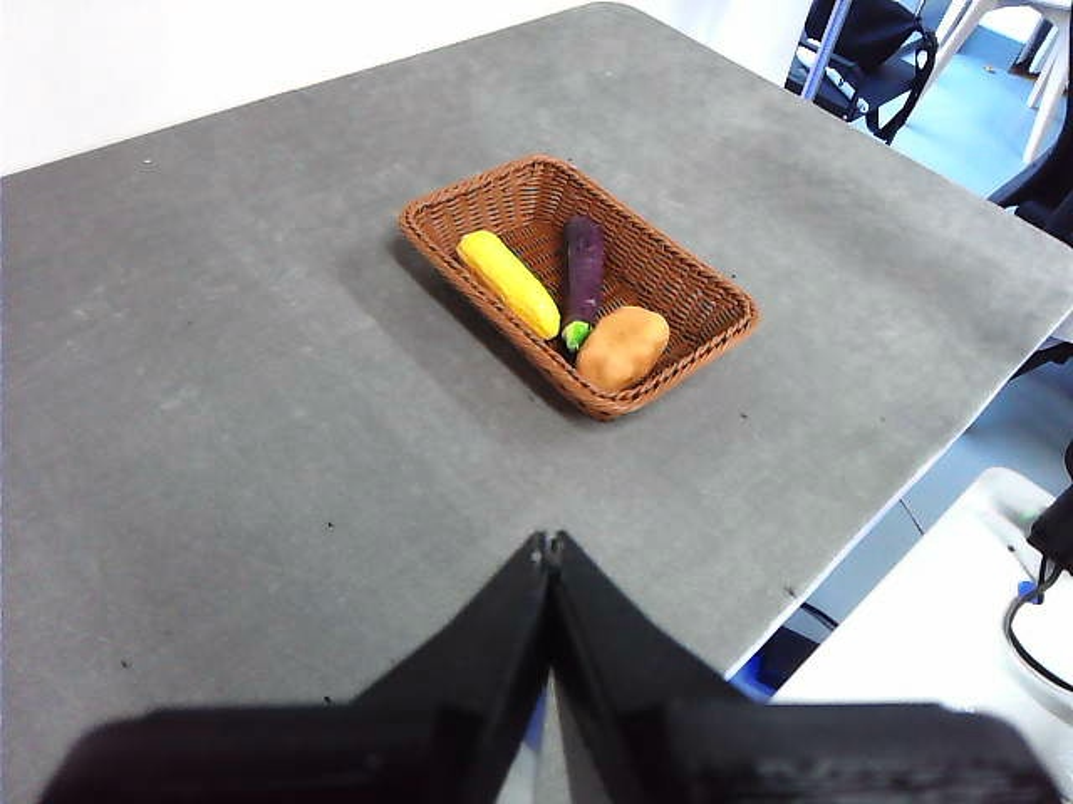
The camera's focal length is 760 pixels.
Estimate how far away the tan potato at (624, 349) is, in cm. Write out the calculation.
Real size ≈ 5.9 cm
Opposite edges: (594, 327), (652, 369)
Size in the image = √((652 − 594)² + (369 − 327)²) = 72 px
Distance from the camera = focal length × real size ÷ size in the image = 760 × 5.9 ÷ 72 = 62.3 cm
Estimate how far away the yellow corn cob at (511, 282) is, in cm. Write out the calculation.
Real size ≈ 11.9 cm
Opposite edges: (465, 234), (557, 330)
Size in the image = √((557 − 465)² + (330 − 234)²) = 133 px
Distance from the camera = focal length × real size ÷ size in the image = 760 × 11.9 ÷ 133 = 68.0 cm
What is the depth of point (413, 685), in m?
0.081
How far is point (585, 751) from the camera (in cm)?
9.2
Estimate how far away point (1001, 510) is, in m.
0.609
